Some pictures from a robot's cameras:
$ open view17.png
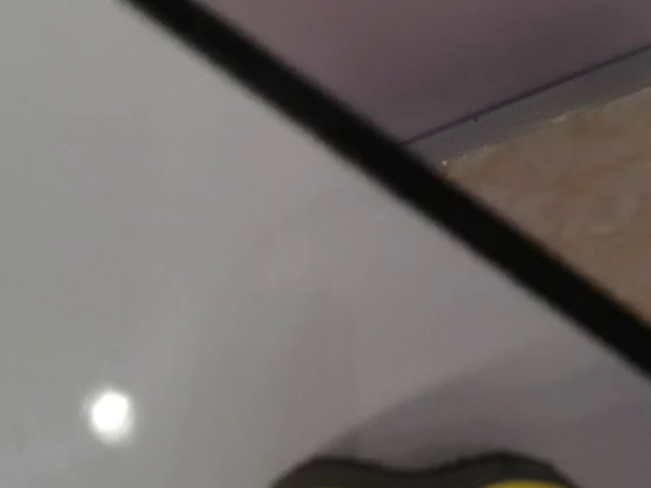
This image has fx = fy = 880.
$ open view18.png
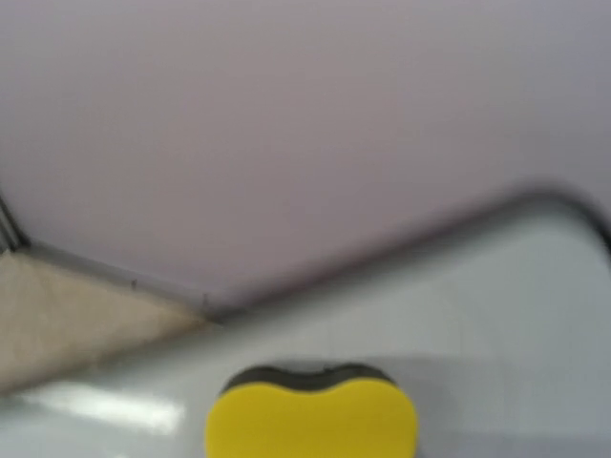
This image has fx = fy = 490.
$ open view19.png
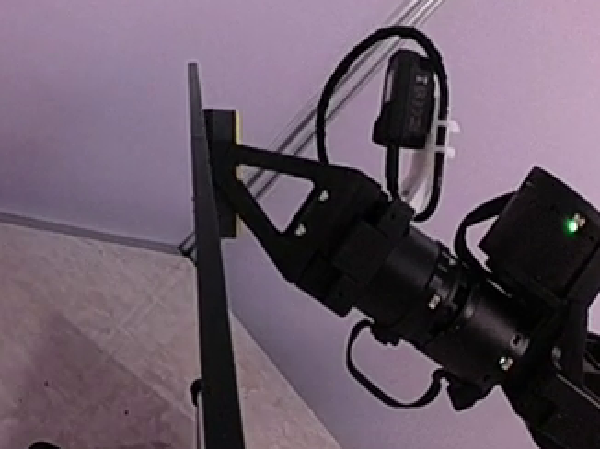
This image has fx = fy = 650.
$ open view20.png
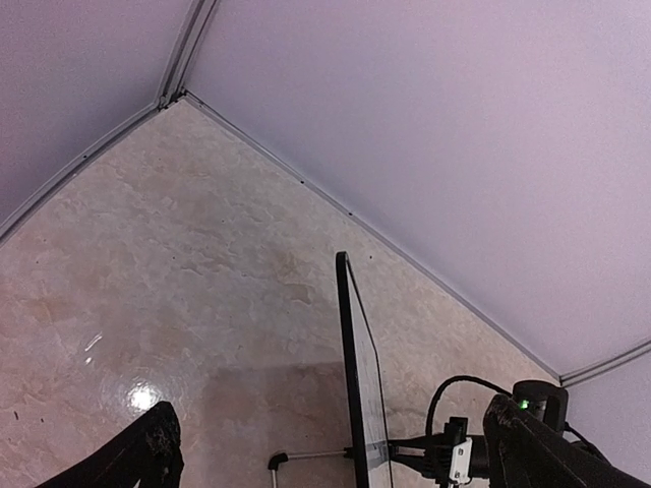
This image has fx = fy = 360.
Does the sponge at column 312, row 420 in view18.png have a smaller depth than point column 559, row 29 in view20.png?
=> yes
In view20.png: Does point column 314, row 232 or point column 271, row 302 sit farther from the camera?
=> point column 314, row 232
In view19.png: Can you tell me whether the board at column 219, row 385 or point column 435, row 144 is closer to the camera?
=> the board at column 219, row 385
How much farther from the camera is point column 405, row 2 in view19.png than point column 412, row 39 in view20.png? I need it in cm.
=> 44.1 centimeters
